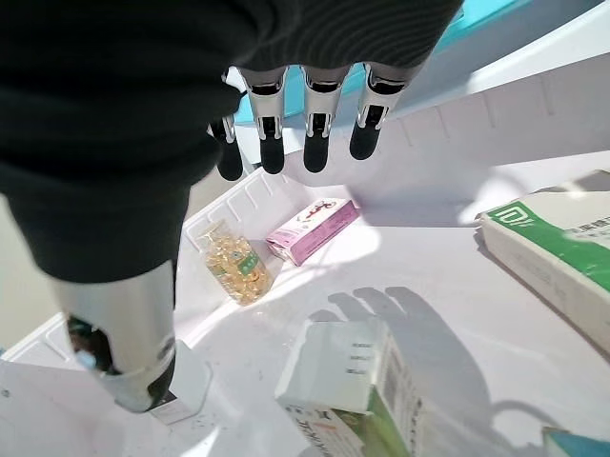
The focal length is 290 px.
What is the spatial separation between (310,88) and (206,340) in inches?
10.72

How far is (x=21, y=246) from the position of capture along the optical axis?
496 millimetres

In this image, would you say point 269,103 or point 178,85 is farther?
point 269,103

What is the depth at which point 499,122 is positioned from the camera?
0.683 ft

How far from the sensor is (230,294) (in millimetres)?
330

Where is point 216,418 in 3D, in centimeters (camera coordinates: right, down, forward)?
(-6.3, 14.0, 22.1)

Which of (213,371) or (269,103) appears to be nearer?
(269,103)

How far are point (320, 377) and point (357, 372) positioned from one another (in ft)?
0.05

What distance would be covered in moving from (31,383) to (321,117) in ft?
1.02

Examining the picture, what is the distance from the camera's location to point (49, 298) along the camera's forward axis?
52.3 centimetres

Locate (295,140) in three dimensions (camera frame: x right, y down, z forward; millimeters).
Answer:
(-6, -114, 364)

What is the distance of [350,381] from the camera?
111 mm

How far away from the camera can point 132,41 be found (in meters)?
0.04

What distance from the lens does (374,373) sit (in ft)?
0.36

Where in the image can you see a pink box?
[310,229]

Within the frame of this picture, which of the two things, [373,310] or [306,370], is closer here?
[306,370]

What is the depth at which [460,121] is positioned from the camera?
22.4cm
